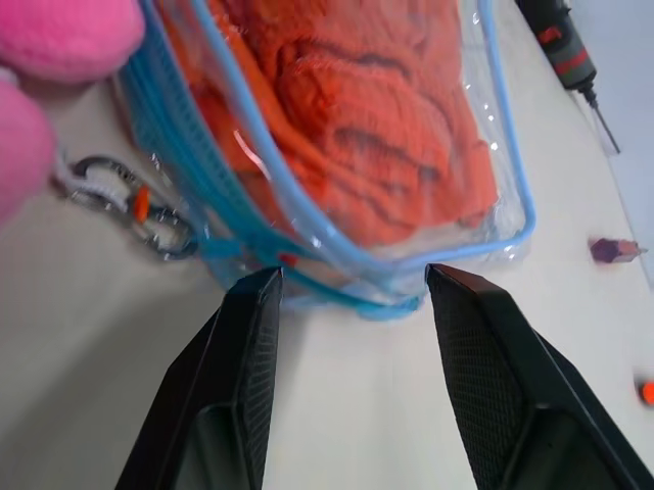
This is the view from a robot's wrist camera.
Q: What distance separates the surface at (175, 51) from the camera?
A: 10.0 centimeters
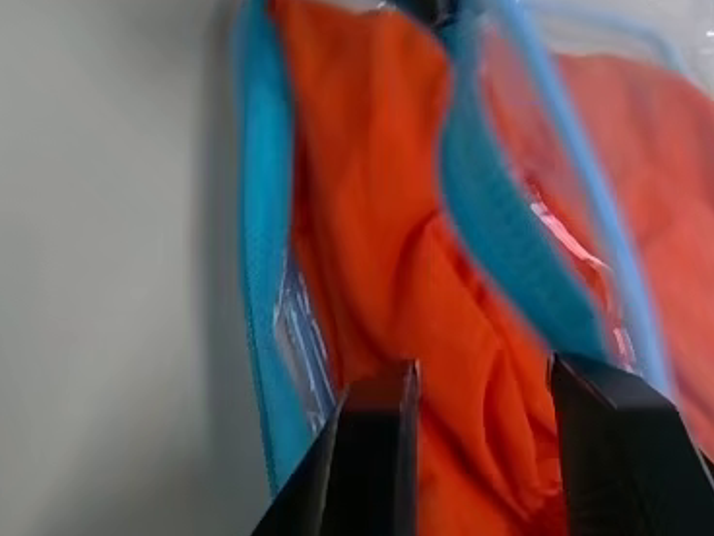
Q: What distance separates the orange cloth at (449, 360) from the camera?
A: 13.8 centimeters
